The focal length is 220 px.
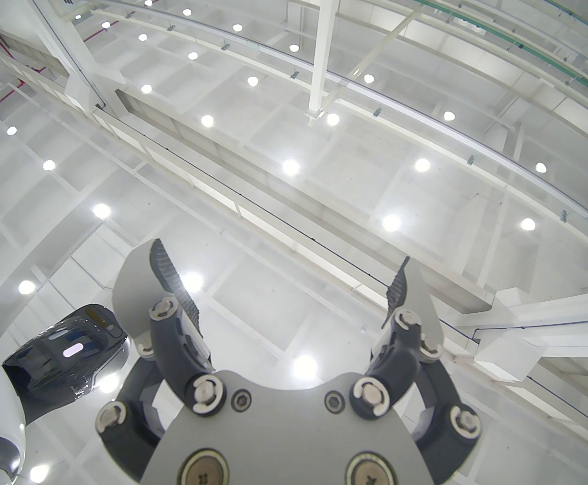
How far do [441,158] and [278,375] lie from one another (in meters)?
4.974

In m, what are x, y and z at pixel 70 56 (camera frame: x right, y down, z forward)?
(-4.585, -4.091, 4.076)

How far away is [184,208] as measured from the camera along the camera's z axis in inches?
186.57

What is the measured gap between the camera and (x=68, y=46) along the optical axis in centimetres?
388.4

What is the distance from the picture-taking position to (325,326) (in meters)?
4.006

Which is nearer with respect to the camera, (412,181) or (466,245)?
(466,245)

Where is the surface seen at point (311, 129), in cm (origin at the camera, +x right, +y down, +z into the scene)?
(50.4, -240.4, 435.7)

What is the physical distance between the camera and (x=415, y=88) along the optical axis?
4.184 meters

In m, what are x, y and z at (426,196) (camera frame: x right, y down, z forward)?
(2.645, -0.995, 4.060)

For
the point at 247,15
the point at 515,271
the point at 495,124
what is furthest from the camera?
the point at 247,15

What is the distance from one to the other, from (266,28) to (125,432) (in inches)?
261.60

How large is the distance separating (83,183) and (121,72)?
2.791 metres

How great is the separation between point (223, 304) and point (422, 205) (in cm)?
414.6

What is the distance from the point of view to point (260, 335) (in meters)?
3.939

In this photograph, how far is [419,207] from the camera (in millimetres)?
4022

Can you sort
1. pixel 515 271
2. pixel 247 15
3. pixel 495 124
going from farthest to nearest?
pixel 247 15, pixel 495 124, pixel 515 271

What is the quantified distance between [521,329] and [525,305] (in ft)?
0.992

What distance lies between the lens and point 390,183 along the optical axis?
13.391ft

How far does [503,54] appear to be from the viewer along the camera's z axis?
348.0 centimetres

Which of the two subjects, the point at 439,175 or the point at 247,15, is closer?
the point at 439,175

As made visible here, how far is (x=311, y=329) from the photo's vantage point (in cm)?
400.9

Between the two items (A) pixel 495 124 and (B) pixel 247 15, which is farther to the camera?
(B) pixel 247 15

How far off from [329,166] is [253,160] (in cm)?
144.8
